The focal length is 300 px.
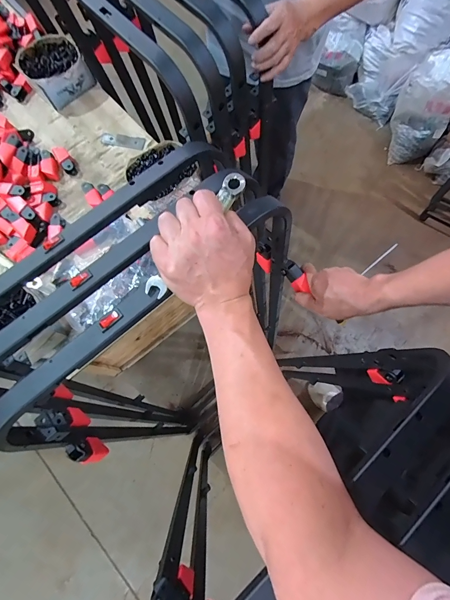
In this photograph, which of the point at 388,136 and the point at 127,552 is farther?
the point at 388,136

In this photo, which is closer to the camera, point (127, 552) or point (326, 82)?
point (127, 552)

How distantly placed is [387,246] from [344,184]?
0.414 metres

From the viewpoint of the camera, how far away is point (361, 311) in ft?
1.601

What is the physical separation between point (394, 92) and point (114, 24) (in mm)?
1770

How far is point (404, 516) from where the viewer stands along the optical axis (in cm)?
43.9

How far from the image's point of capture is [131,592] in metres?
1.181

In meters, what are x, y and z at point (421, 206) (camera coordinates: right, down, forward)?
(1.021, -0.485, 1.573)

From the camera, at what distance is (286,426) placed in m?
0.260

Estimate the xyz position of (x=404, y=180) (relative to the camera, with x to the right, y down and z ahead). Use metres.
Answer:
(0.971, -0.644, 1.636)

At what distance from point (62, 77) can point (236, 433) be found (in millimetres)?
988

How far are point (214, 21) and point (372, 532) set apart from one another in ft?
2.324

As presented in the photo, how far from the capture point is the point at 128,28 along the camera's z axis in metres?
0.497

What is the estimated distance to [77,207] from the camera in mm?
760

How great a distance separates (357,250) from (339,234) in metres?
0.122

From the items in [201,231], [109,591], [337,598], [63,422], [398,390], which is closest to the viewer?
[337,598]

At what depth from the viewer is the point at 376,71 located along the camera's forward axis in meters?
1.736

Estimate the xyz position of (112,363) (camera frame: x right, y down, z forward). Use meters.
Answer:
(-0.450, 0.255, 1.208)

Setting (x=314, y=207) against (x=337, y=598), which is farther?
(x=314, y=207)

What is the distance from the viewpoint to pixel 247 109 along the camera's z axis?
661mm

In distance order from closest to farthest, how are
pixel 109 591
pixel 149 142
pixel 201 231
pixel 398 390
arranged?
pixel 201 231 < pixel 398 390 < pixel 149 142 < pixel 109 591

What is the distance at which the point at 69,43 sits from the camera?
838mm

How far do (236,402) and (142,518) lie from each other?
4.277 ft
